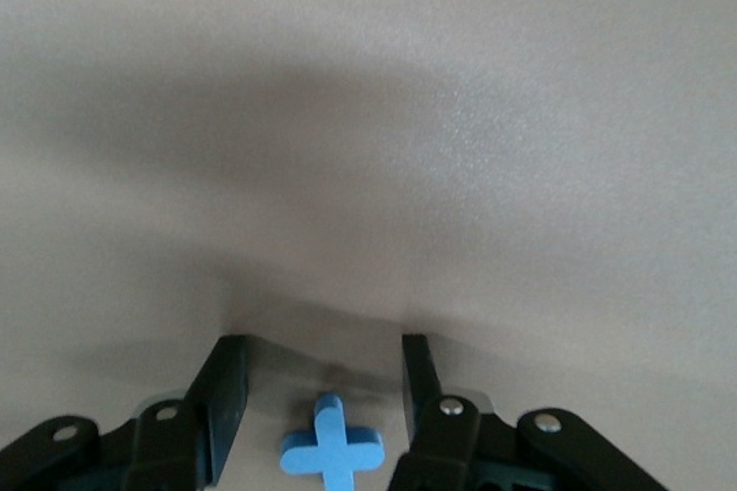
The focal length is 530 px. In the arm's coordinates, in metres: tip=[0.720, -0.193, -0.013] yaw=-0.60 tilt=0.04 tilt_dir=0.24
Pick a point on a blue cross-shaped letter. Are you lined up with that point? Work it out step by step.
Blue cross-shaped letter: at (333, 450)
Where the gripper would land: (321, 362)
Gap right in the picture ≈ 0.004 m
Gap up in the picture ≈ -0.018 m
Picture right, in the arm's axes = (cos(yaw), sin(yaw)) = (cos(-0.60), sin(-0.60)) = (0.825, -0.565)
Picture up, in the arm's axes = (-sin(yaw), cos(yaw)) = (0.565, 0.825)
Move = gap right × picture right + gap up × picture up = 0.004 × (0.825, -0.565) + (-0.018) × (0.565, 0.825) = (-0.007, -0.017) m
New position = tip + move = (0.720, -0.193) + (-0.007, -0.017) = (0.713, -0.210) m
Length of the move = √((-0.007)² + (-0.017)²) = 0.018 m
Lined up (within 0.02 m)? 0.018 < 0.02, so yes
